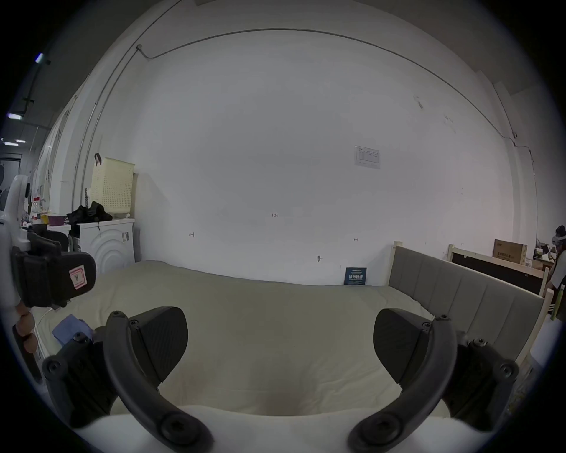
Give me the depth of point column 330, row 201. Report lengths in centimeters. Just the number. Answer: 116
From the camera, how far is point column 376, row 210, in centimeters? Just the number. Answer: 116
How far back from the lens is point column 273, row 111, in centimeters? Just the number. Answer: 111
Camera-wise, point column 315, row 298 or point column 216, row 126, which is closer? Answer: point column 315, row 298
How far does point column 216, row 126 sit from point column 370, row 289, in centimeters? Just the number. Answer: 172
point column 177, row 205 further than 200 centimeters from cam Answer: no
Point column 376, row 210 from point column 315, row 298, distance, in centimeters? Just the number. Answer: 79
